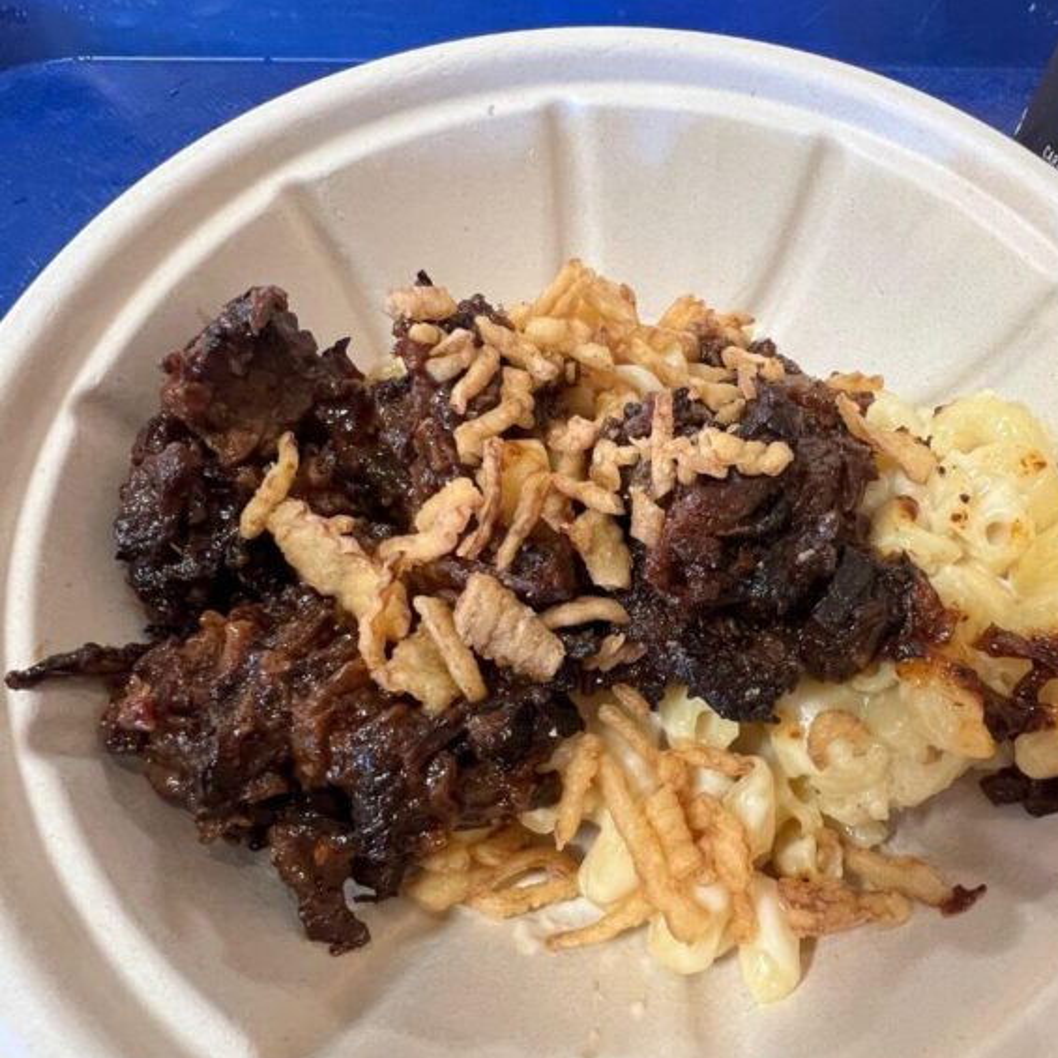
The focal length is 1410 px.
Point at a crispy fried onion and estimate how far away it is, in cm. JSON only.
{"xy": [493, 873], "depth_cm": 22.9}
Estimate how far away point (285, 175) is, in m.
0.26
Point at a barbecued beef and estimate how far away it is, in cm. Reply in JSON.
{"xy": [324, 751], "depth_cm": 21.0}
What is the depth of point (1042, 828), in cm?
22.0
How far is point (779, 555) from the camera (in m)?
0.21
